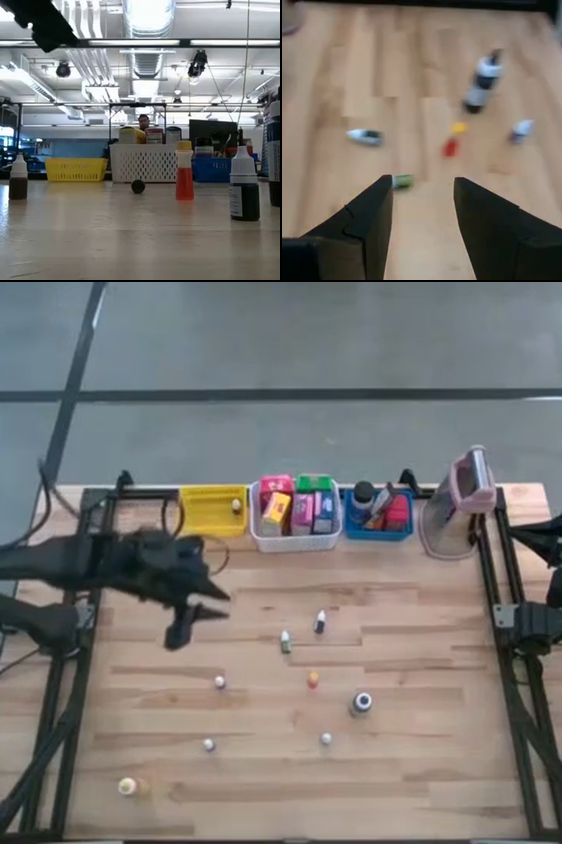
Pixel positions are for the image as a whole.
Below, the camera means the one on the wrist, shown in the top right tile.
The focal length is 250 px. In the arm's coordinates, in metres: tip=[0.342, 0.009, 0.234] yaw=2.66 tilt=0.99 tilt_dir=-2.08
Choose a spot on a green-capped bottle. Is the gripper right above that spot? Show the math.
Green-capped bottle: pixel (401, 182)
Spot straight below the gripper: (402, 274)
Gap right in the picture ≈ -0.001 m
Gap up in the picture ≈ 0.106 m
Picture right, in the arm's axes = (cos(yaw), sin(yaw)) = (cos(2.66), sin(2.66)) = (-0.886, 0.463)
Picture up, in the arm's axes = (-sin(yaw), cos(yaw)) = (-0.463, -0.886)
Move = gap right × picture right + gap up × picture up = -0.001 × (-0.886, 0.463) + 0.106 × (-0.463, -0.886) = (-0.048, -0.094) m
Goal = tip + move = (0.342, 0.009) + (-0.048, -0.094) = (0.294, -0.085) m
Distance to move = √((-0.048)² + (-0.094)²) = 0.106 m
Lined up (within 0.02 m)? 0.106 ≥ 0.02, so no
